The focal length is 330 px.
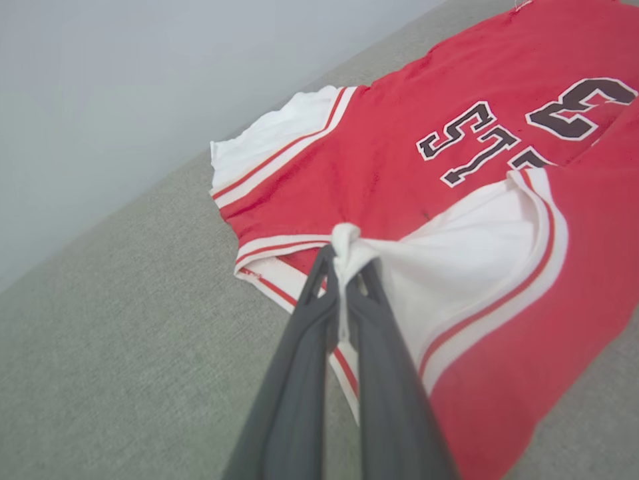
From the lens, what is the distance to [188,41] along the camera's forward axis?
42.5cm

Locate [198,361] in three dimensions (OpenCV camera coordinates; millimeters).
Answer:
(-70, 71, 202)

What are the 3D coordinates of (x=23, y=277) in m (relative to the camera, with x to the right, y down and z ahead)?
(-0.287, 0.036, 0.342)

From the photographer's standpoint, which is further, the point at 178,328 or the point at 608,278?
the point at 178,328

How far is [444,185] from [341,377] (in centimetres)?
13.8

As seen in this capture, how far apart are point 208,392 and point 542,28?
412 millimetres

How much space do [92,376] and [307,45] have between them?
0.491 meters

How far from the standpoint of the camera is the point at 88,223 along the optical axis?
497 mm

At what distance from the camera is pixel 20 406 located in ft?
0.759

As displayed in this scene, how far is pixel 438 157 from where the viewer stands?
0.752ft

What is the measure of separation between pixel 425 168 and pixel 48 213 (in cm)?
49.5

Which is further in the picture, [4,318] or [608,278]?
[4,318]

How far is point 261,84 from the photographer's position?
49.9cm

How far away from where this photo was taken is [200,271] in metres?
0.244

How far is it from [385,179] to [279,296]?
0.111 metres

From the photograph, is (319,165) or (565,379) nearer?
(565,379)

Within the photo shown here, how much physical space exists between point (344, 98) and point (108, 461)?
12.19 inches

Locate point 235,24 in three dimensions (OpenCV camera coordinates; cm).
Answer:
(-11.1, -28.9, 43.8)

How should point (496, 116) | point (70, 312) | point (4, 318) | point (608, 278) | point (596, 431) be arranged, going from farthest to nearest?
point (4, 318) > point (70, 312) > point (496, 116) > point (608, 278) > point (596, 431)

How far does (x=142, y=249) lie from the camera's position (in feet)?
0.938

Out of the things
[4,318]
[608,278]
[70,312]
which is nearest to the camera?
[608,278]

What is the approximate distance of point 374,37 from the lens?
541 millimetres

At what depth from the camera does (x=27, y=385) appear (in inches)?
9.45
